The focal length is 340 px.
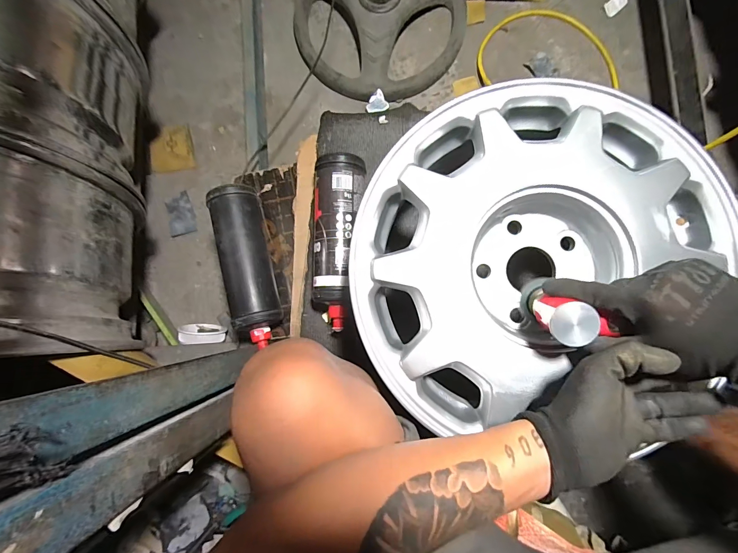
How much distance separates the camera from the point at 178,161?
81.8 centimetres

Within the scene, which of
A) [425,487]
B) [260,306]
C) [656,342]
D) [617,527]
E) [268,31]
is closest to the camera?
[425,487]

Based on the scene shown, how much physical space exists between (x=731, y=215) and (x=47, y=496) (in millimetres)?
644

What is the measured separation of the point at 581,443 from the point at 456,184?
268mm

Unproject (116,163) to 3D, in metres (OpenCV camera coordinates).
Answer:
(-0.384, -0.172, 0.522)

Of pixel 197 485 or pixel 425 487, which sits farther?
pixel 197 485

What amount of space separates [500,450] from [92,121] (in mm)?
625

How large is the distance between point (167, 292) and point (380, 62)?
2.379 feet

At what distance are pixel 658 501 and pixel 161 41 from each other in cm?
152.4

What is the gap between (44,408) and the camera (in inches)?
7.79

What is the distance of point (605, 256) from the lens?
0.392 metres

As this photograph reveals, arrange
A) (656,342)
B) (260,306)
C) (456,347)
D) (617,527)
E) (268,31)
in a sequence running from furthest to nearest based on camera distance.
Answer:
1. (268,31)
2. (617,527)
3. (260,306)
4. (456,347)
5. (656,342)

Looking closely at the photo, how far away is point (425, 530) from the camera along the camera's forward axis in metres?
0.238

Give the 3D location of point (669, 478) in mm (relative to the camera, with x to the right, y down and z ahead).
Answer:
(661, 446, 754)

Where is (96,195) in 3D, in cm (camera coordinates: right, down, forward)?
(-36.6, -10.9, 45.9)

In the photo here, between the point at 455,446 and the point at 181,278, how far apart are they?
2.434ft

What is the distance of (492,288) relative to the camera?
1.375 feet

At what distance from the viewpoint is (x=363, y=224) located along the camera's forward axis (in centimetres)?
38.9

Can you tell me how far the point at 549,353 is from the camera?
360 mm

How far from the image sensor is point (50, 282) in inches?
15.08

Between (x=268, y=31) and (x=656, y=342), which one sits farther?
(x=268, y=31)

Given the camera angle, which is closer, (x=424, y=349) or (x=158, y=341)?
(x=424, y=349)

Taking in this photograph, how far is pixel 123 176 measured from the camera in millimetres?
525
